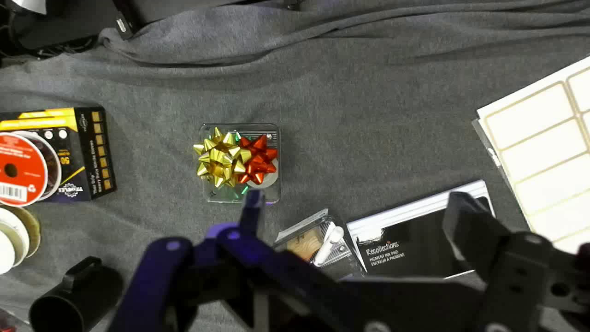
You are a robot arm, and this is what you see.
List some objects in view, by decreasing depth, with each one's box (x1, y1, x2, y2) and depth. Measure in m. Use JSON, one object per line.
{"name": "black mug", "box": [29, 256, 123, 332], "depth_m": 0.498}
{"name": "black ink pigment package", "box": [348, 181, 493, 278], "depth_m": 0.487}
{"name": "clear plastic container", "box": [199, 123, 282, 204], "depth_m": 0.483}
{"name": "black ink pigment package", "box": [0, 107, 117, 207], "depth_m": 0.474}
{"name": "clear plastic container", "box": [273, 208, 363, 280], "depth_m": 0.468}
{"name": "red gift bow", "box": [238, 134, 278, 185], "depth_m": 0.439}

